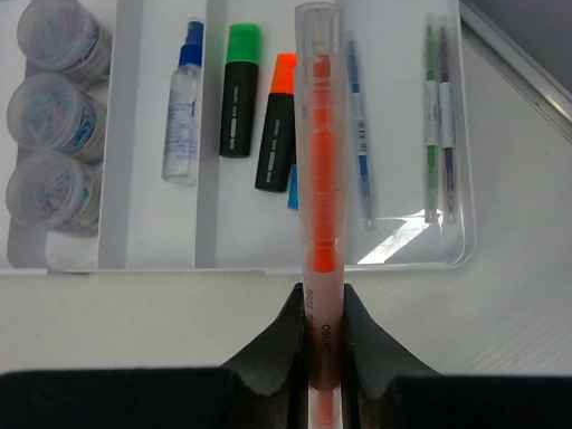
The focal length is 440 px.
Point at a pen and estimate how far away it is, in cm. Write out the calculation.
Location: (429, 37)
Opposite edges: (431, 16), (431, 221)
Apparent size = 221 - 16 = 205 px
Actual size ≈ 15.6 cm
Depth = focal length × actual size / apparent size = 440 × 15.6 / 205 = 33.5 cm
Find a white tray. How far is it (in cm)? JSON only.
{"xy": [159, 226], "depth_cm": 35.1}
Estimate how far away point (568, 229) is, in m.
0.293
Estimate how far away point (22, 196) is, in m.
0.323
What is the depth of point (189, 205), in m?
0.347
